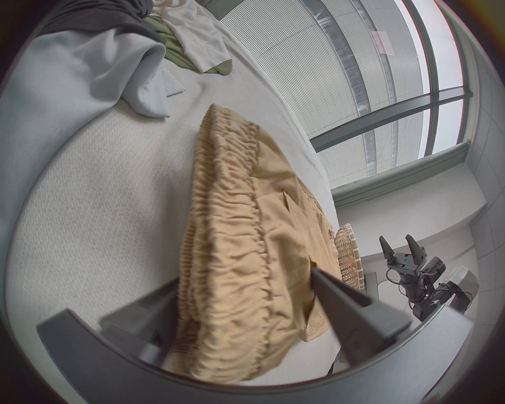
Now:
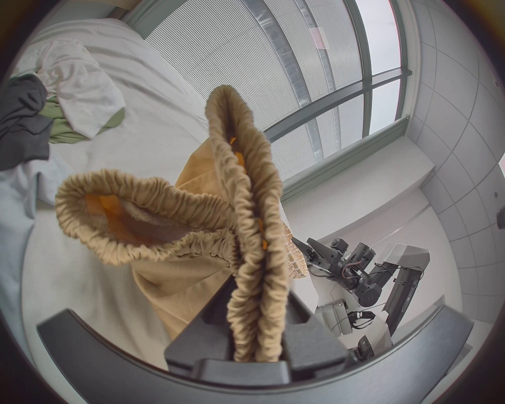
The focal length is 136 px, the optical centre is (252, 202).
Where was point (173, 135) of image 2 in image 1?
[270, 107]
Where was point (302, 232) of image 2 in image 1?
hidden
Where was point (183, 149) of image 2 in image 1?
[279, 124]
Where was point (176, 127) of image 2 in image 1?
[270, 101]
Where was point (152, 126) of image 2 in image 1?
[253, 90]
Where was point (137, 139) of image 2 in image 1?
[245, 95]
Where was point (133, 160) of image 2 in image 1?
[245, 112]
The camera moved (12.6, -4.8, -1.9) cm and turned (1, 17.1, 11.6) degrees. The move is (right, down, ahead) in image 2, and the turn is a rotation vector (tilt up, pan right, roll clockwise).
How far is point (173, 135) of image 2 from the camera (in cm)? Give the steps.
Same point in image 1: (270, 107)
Lens distortion: too large to triangulate
Estimated depth: about 32.7 cm
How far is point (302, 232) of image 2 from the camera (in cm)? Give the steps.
Same point in image 1: hidden, so can't triangulate
Estimated depth: about 192.6 cm
